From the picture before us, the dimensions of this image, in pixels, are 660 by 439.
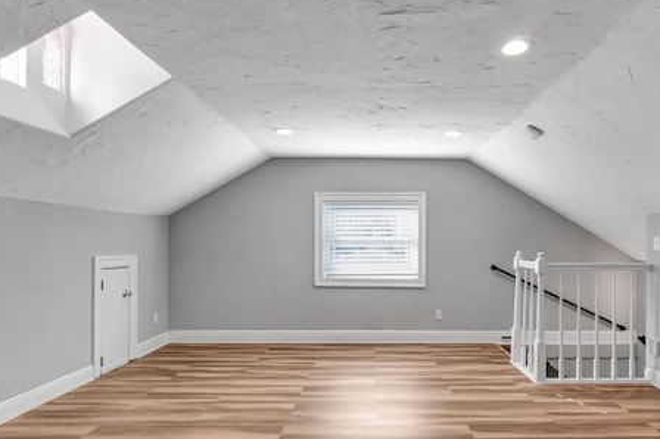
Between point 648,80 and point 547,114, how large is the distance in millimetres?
1299

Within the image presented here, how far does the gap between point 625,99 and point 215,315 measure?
17.3 ft

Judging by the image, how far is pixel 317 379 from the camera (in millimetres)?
5071

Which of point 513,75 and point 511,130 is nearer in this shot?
point 513,75

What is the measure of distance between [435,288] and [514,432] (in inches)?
138

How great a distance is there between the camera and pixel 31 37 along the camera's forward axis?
2.79 metres

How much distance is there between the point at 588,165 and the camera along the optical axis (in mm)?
4672

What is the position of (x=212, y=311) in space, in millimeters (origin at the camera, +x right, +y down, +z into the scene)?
(-1378, 1098, 7193)

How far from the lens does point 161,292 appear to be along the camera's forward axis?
6.99 m

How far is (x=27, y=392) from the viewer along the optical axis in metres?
4.22

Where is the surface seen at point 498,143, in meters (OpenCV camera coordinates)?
(1.61, -0.72, 5.61)

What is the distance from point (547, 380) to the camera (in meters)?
4.74

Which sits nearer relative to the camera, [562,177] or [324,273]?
[562,177]

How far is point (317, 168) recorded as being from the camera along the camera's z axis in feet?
23.6

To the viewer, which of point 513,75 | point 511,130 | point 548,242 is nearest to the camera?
point 513,75

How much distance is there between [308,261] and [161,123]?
3.13 metres

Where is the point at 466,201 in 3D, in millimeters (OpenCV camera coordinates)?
(1629, -219, 7016)

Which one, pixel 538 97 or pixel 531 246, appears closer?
pixel 538 97

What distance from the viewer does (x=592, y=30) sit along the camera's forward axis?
2860mm

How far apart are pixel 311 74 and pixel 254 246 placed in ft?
12.3

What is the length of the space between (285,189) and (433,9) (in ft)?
15.1

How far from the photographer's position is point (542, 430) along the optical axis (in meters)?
3.52

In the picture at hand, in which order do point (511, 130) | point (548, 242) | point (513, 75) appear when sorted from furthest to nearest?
point (548, 242) → point (511, 130) → point (513, 75)
